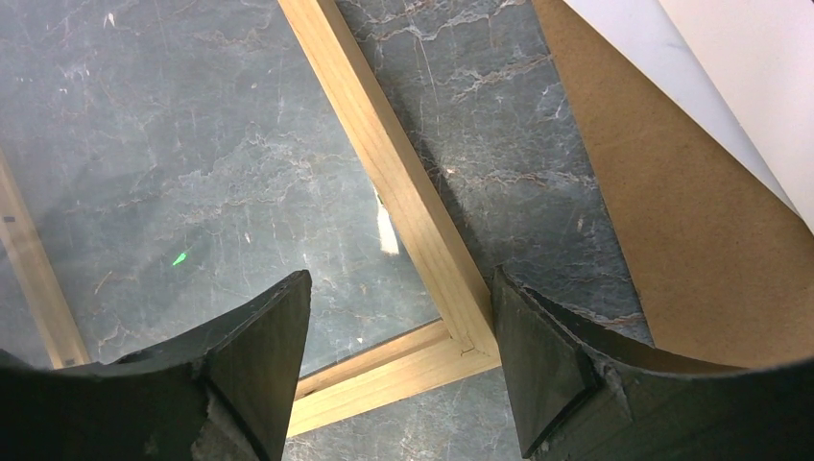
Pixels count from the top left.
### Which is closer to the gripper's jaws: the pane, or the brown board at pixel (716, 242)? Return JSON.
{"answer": "brown board"}

